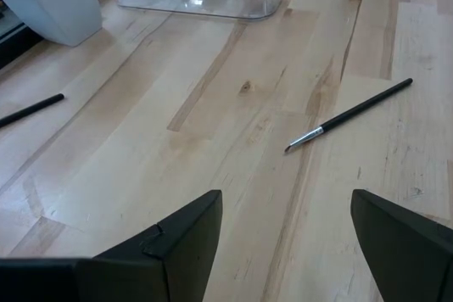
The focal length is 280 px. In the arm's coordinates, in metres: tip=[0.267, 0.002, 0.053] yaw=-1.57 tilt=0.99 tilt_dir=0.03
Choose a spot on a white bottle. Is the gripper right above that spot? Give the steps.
White bottle: pixel (64, 19)
Spot straight below the gripper: (286, 251)
Error right in the image ≈ -0.226 m
Error up in the image ≈ 0.240 m
Image right, in the arm's axes = (cos(yaw), sin(yaw)) = (cos(-1.57), sin(-1.57)) = (0.001, -1.000)
Image up, in the arm's axes = (-sin(yaw), cos(yaw)) = (1.000, 0.001)
Move = error right × image right + error up × image up = -0.226 × (0.001, -1.000) + 0.240 × (1.000, 0.001) = (0.240, 0.226) m
Target = tip + move = (0.267, 0.002) + (0.240, 0.226) = (0.507, 0.228) m
Length of the move = √(0.240² + 0.226²) = 0.330 m
Lined up (within 0.02 m)? 0.330 ≥ 0.02, so no
